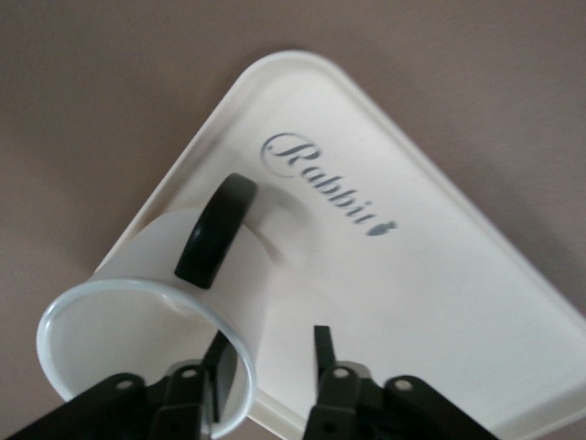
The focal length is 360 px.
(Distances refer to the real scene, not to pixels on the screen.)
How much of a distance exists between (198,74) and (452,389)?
10.23 inches

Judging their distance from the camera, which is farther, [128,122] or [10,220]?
[10,220]

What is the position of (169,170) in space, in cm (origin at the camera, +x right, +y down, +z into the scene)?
(-6.9, -2.9, 19.3)

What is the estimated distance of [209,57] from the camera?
17.6cm

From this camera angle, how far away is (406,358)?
24.1 cm

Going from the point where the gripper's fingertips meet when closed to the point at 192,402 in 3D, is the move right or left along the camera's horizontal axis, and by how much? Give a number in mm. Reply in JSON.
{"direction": "left", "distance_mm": 18}

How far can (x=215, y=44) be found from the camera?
173 mm

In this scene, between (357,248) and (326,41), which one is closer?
(326,41)

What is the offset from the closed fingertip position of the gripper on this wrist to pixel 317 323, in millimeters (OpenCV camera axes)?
(25, 4, 72)

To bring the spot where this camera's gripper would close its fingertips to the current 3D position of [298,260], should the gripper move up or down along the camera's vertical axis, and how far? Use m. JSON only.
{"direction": "up", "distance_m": 0.040}

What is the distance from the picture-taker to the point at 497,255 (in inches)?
7.94

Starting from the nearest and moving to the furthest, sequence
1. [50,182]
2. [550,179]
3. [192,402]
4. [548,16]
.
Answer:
[192,402] < [548,16] < [550,179] < [50,182]

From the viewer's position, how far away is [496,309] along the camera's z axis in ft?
0.712

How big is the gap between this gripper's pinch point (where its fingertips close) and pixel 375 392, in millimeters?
62

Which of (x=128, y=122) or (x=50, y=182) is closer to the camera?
(x=128, y=122)

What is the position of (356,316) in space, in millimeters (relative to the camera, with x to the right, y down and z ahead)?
(39, 60, 230)

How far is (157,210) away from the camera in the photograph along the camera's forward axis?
20.9 centimetres

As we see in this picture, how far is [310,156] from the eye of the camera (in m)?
0.188

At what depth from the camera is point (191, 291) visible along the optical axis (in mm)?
123

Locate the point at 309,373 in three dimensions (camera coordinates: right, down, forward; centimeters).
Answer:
(1.0, 10.8, 25.7)

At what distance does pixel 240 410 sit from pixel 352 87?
15.1cm

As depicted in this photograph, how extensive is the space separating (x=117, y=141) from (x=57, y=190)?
5.5 cm

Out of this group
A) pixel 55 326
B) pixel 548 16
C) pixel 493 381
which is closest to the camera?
pixel 55 326

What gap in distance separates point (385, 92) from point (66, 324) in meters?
0.173

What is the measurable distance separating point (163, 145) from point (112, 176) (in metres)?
0.040

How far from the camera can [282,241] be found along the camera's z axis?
21.2 cm

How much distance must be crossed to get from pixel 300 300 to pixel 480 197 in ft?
0.400
